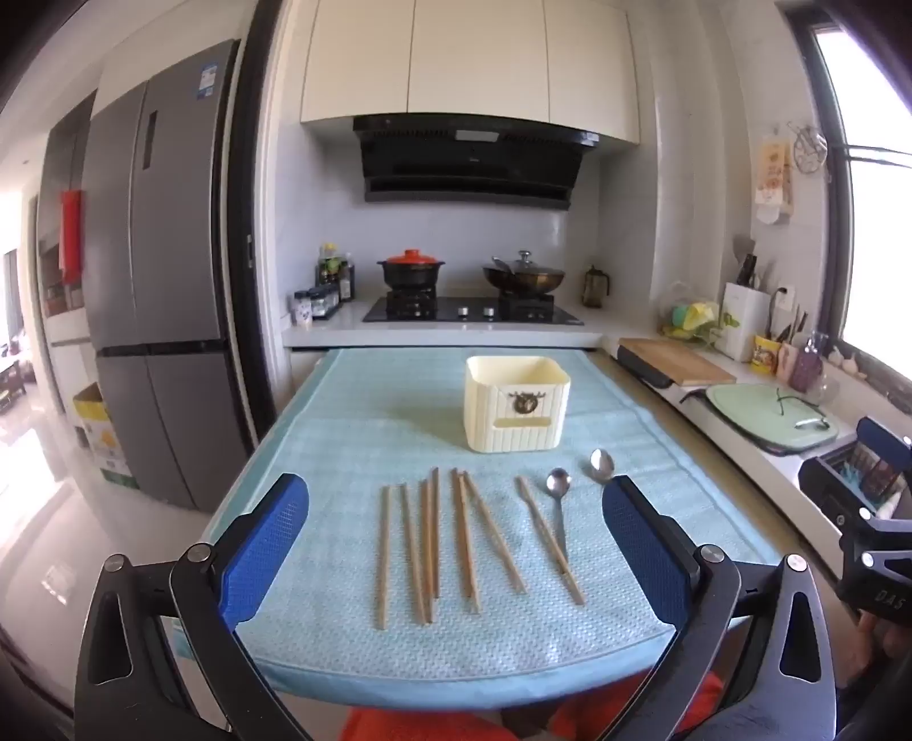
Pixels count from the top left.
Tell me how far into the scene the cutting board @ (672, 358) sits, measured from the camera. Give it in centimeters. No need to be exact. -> 80
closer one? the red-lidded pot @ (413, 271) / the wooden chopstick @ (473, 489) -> wooden chopstick
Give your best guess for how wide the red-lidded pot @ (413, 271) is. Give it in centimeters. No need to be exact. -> 20
